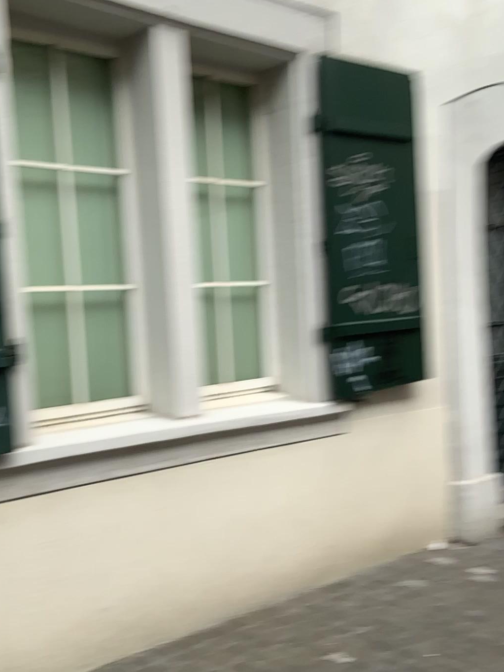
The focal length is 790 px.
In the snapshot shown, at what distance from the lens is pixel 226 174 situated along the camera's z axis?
395 centimetres

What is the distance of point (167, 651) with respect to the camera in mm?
3108

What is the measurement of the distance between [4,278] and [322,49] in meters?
2.08

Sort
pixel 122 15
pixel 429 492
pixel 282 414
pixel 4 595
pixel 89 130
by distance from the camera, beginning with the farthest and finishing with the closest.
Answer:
pixel 429 492 > pixel 282 414 > pixel 89 130 > pixel 122 15 > pixel 4 595

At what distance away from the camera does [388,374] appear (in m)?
4.14

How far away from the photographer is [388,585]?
387cm

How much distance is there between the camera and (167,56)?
131 inches

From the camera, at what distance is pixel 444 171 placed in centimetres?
457

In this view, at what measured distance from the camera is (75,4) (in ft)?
10.0

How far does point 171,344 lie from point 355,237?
46.5 inches

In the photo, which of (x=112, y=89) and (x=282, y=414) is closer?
(x=112, y=89)

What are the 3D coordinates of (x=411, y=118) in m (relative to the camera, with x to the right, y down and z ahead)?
(0.87, -1.19, 4.37)

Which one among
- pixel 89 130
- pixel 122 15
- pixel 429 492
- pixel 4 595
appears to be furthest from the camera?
pixel 429 492

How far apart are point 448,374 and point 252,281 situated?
1376 mm

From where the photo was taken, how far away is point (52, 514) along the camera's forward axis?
2.90 m

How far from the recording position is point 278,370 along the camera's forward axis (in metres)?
4.03

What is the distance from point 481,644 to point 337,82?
2643 mm

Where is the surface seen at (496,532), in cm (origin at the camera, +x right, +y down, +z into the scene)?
(147, 119, 478)

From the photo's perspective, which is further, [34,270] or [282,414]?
[282,414]

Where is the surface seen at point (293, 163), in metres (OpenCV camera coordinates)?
(0.20, -0.84, 3.88)

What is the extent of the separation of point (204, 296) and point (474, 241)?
6.04ft

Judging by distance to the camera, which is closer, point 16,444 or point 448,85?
point 16,444

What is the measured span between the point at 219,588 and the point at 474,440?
6.77ft
